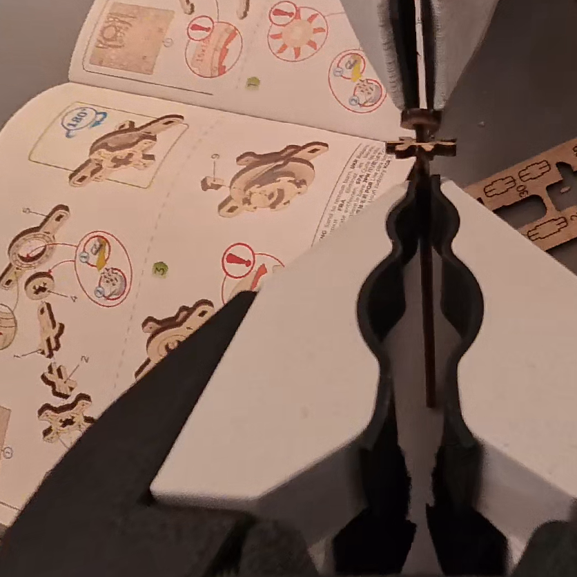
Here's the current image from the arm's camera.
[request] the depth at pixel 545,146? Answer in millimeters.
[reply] Roughly 156mm.
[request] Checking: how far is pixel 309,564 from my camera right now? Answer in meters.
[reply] About 0.062m.
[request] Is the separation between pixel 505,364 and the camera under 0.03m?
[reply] no
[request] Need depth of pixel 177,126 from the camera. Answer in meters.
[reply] 0.199m or so.
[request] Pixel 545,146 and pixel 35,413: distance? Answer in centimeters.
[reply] Looks like 18.1cm.
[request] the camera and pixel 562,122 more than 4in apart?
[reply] yes
